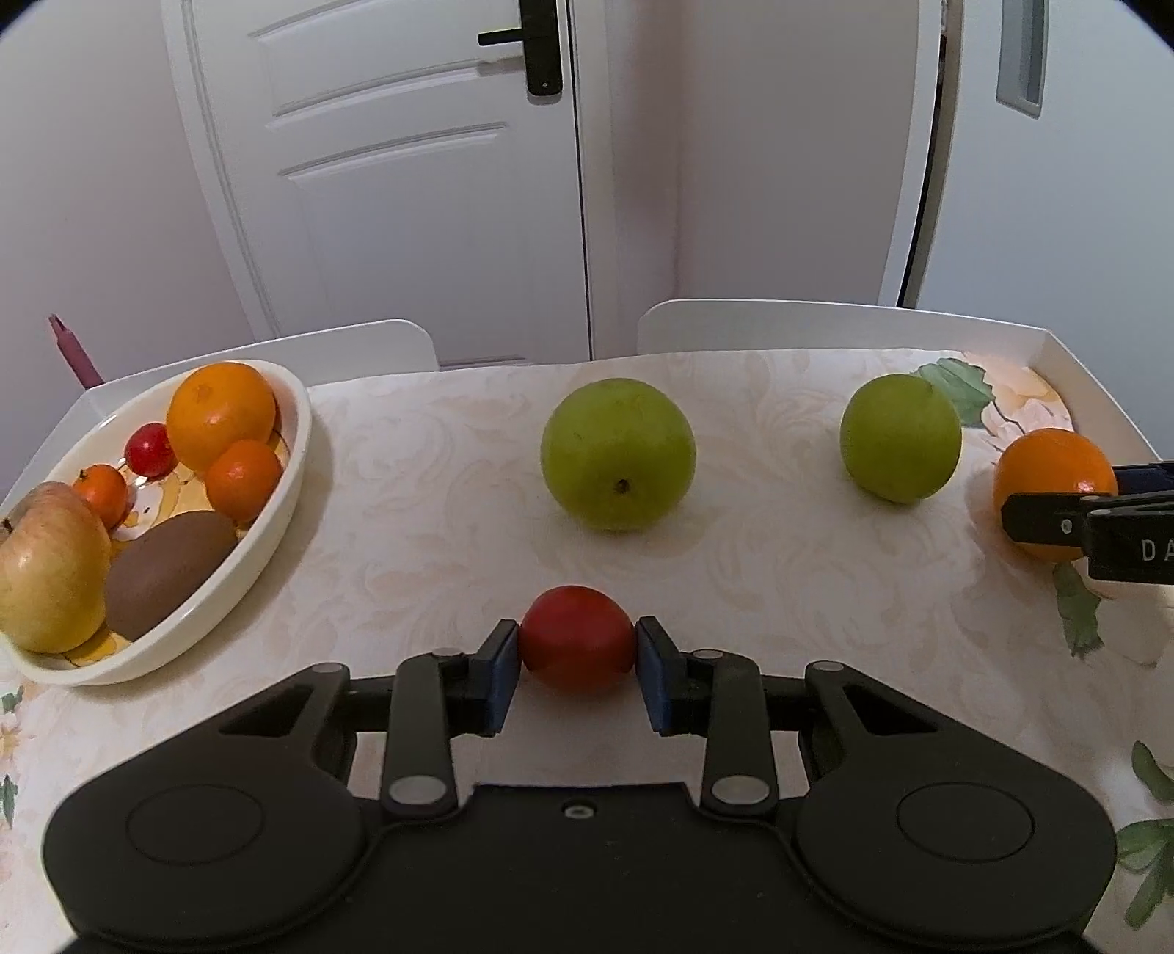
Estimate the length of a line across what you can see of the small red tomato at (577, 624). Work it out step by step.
Real size ~ 2.8 cm
Edges: (577, 585), (577, 692)
Size in pixels = 692 - 585 = 107 px
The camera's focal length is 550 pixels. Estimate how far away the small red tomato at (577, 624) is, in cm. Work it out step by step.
Depth = focal length * real size / size in pixels = 550 * 2.8 / 107 = 14.4 cm
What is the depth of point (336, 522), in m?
0.21
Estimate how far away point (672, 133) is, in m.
0.86
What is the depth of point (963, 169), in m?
0.24
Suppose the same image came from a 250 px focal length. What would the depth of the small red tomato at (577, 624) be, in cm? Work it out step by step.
Depth = focal length * real size / size in pixels = 250 * 2.8 / 107 = 6.5 cm
